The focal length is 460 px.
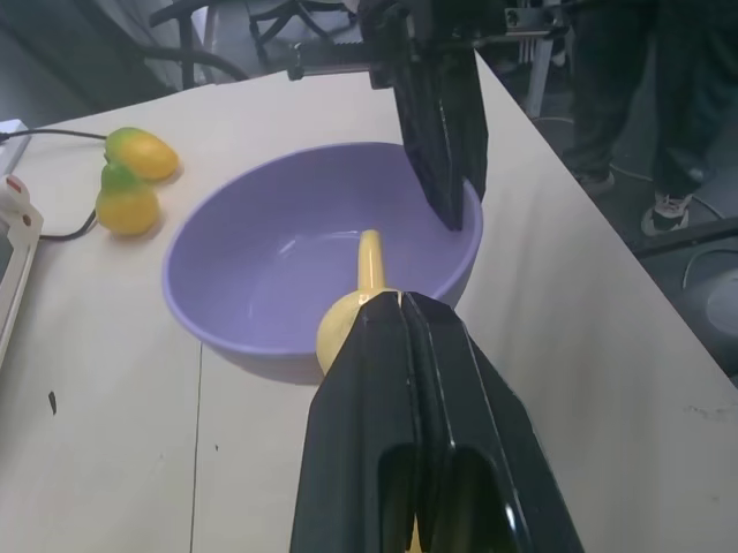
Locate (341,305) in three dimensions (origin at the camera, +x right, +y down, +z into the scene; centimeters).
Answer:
(-0.8, 0.8, 13.2)

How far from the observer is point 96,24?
0.956m

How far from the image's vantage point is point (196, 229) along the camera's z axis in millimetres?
210

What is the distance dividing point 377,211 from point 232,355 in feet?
0.368

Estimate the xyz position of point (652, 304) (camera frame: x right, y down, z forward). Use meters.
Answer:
(0.202, 0.019, 0.321)

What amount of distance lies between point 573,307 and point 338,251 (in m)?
0.196

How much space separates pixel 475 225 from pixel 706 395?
0.706ft

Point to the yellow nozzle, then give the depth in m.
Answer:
(369, 255), 0.151 m

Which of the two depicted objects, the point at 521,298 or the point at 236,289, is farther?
the point at 521,298

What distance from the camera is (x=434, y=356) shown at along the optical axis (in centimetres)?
6.7

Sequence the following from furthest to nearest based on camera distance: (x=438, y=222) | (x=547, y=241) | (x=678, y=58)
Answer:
(x=678, y=58)
(x=547, y=241)
(x=438, y=222)

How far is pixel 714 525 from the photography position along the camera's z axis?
231mm

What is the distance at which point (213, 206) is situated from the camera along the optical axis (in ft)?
0.714

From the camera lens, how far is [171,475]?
11.86 inches

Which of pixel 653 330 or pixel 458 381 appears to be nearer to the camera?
pixel 458 381

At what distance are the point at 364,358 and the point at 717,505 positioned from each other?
0.896ft

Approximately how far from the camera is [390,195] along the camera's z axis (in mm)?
224

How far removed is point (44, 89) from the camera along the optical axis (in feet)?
2.833
